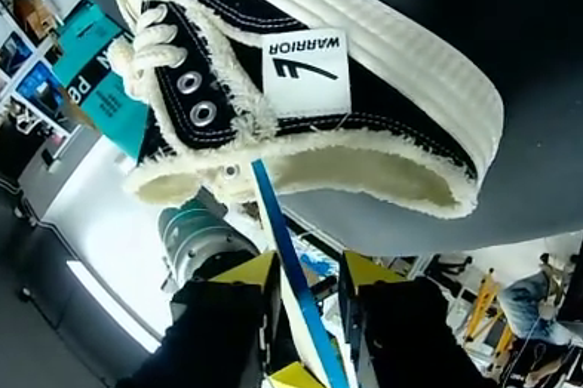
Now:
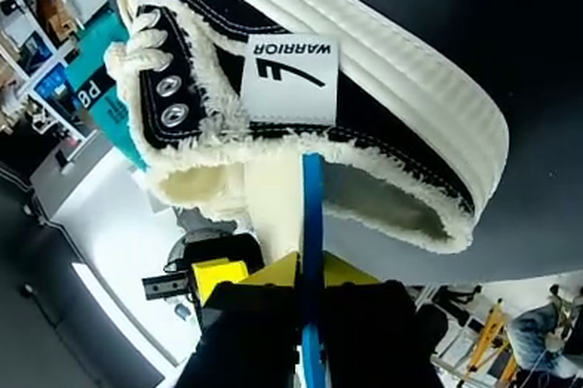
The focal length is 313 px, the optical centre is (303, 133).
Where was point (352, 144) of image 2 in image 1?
[366, 129]
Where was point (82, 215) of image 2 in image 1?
[72, 212]
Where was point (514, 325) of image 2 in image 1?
[506, 294]
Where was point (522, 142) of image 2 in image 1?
[516, 115]
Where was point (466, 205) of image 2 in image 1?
[470, 172]
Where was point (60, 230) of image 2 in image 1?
[51, 229]
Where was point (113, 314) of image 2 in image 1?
[112, 309]
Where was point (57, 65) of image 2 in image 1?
[37, 64]
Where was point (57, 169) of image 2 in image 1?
[44, 168]
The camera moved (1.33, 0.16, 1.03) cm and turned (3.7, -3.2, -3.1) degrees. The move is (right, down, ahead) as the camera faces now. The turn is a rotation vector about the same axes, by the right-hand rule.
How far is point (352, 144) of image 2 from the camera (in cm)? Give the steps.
Match in image 1: (366, 129)
Lens distortion: small
Without the rotation = (366, 129) rotated by (-3.7, 3.2, 3.1) degrees = (384, 153)
Parallax in x = 384 - 352 = 32 px
Pixels from centre = 384 - 303 = 81 px
Depth = (focal length * move right - pixels from centre * move ahead) / parallax = (313 * 1.33 - 81 * 1.03) / 32 = (416.29 - 83.43) / 32 = 332.86 / 32 = 10.4 cm
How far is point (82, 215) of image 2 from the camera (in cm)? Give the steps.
Match in image 1: (72, 212)
Lens distortion: too large to triangulate
Estimated depth ≈ 278.1 cm
